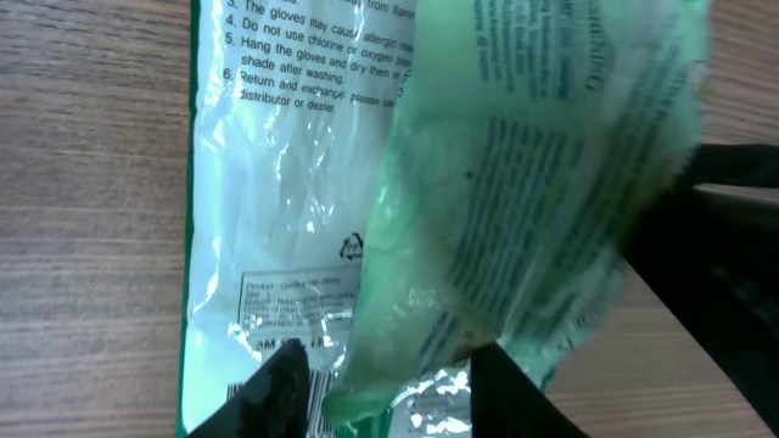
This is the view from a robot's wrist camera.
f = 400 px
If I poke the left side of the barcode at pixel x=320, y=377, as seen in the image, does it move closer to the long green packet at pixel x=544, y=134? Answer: Yes.
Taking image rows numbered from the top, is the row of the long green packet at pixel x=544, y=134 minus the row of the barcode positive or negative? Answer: Negative.
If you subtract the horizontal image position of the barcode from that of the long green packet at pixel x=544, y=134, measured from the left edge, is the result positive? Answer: Yes.
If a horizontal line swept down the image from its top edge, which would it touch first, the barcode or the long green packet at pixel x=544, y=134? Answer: The long green packet.
